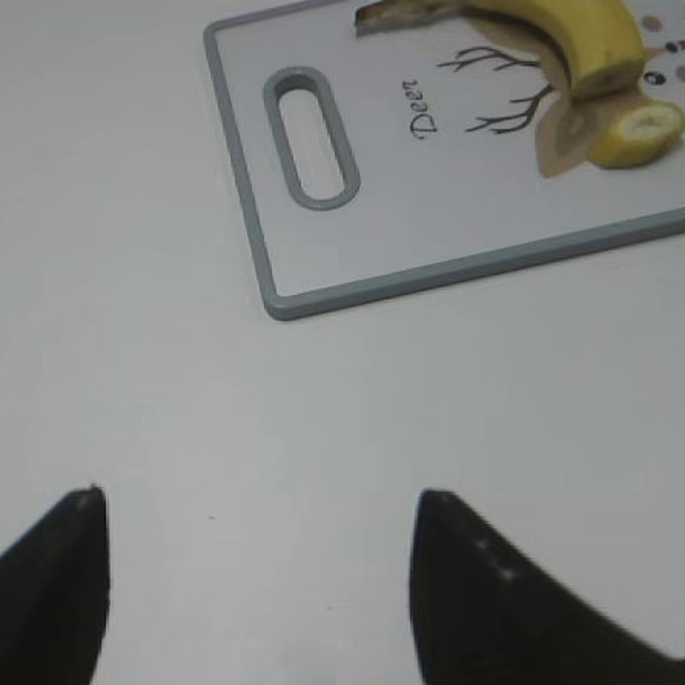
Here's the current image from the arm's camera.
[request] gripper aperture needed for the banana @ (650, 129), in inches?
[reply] 1.1 in
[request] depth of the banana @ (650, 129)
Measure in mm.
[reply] 385 mm
